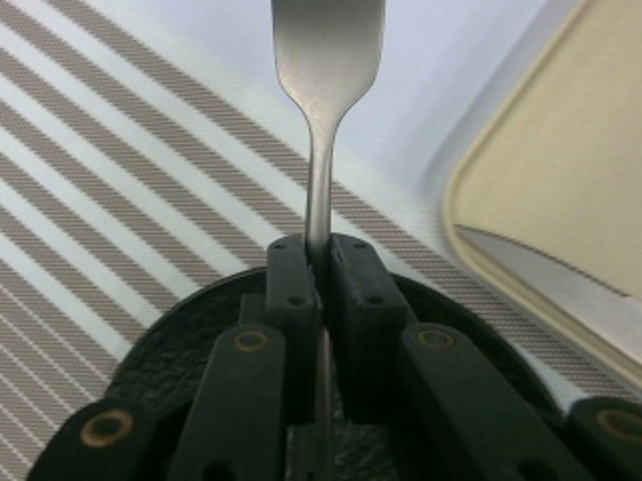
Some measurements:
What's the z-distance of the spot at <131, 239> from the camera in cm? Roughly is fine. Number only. 21
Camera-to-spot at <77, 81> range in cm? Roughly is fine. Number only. 22
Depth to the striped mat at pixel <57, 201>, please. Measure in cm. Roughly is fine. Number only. 22
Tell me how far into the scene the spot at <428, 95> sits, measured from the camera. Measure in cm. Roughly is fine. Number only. 20
